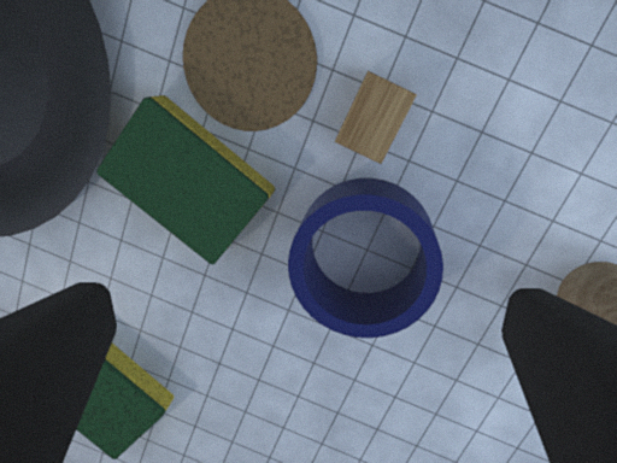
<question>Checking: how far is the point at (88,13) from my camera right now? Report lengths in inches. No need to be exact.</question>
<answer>approximately 12 in</answer>
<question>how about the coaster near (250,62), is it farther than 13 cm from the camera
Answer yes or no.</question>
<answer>yes</answer>
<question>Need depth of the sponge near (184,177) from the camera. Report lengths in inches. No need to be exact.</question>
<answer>approximately 13 in</answer>
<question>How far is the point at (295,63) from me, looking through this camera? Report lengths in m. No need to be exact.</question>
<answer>approximately 0.31 m</answer>
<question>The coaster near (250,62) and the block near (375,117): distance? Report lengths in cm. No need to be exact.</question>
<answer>approximately 9 cm</answer>
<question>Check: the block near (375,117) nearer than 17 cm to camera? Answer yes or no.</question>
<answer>no</answer>
